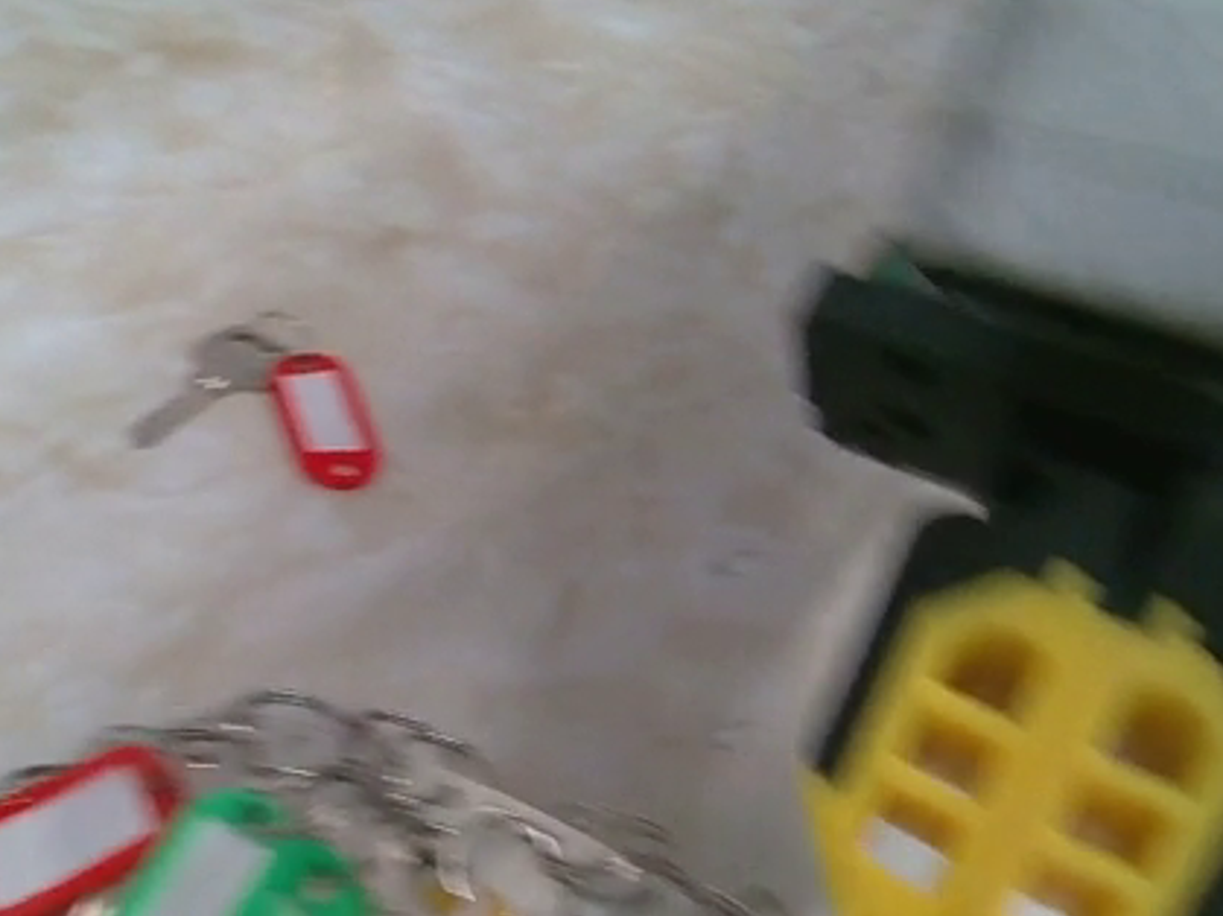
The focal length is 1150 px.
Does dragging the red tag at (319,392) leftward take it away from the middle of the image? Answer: yes
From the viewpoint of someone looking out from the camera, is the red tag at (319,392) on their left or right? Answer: left
